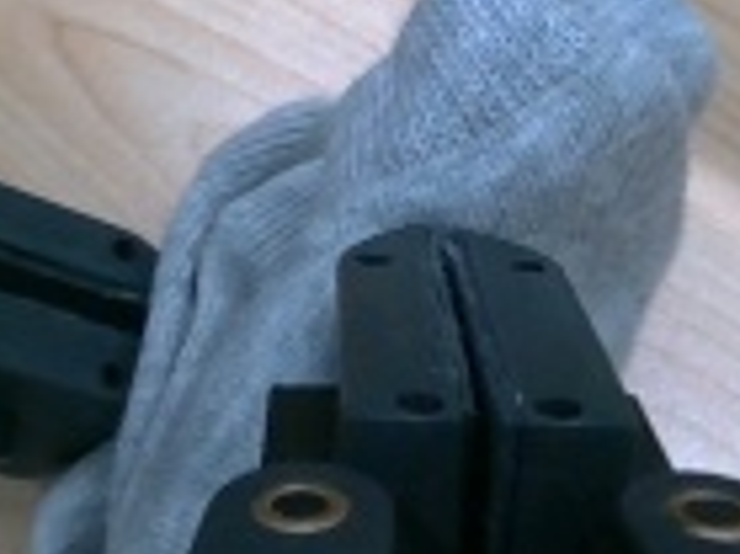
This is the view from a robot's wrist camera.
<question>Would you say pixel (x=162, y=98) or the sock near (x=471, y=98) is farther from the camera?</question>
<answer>pixel (x=162, y=98)</answer>
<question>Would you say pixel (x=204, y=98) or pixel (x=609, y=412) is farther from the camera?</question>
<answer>pixel (x=204, y=98)</answer>
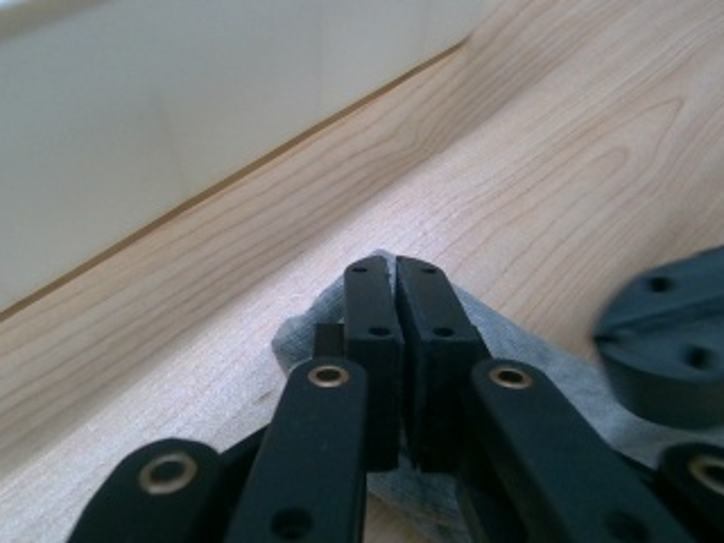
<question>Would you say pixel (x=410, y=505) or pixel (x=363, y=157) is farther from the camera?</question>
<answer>pixel (x=363, y=157)</answer>
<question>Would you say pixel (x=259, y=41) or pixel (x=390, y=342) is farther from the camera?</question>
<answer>pixel (x=259, y=41)</answer>
